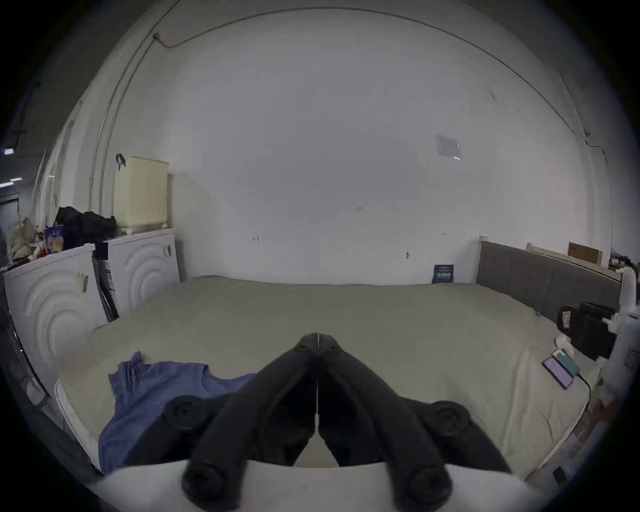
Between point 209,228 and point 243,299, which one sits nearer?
point 243,299

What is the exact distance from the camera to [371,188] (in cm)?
108.1

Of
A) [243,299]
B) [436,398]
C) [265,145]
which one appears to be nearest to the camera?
[436,398]

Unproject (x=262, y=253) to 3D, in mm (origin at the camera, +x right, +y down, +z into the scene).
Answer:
(-375, -19, 1180)

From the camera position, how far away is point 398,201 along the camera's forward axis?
1.090m

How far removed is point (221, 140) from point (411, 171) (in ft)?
4.285

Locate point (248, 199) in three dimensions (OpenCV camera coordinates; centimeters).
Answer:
(-46.1, -36.8, 112.2)

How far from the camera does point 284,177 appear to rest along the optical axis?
1087mm

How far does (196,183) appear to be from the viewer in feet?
3.629

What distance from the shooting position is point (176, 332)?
51.4 centimetres

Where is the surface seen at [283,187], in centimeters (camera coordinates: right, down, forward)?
(-22.5, -42.9, 110.0)

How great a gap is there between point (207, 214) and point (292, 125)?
82.7 cm

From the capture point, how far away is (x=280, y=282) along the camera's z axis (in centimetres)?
120.6

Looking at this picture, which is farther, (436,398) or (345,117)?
(345,117)

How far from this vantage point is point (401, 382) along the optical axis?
385 mm

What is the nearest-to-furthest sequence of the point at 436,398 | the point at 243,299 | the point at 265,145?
1. the point at 436,398
2. the point at 243,299
3. the point at 265,145

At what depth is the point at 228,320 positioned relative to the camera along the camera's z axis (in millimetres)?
648

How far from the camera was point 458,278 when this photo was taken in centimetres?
116.2

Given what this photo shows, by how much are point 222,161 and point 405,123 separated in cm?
126.6

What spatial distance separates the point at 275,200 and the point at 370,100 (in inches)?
37.19

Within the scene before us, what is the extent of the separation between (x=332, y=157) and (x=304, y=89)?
1.870ft

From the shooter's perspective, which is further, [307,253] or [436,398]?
[307,253]

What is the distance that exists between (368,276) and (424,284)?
0.382 metres
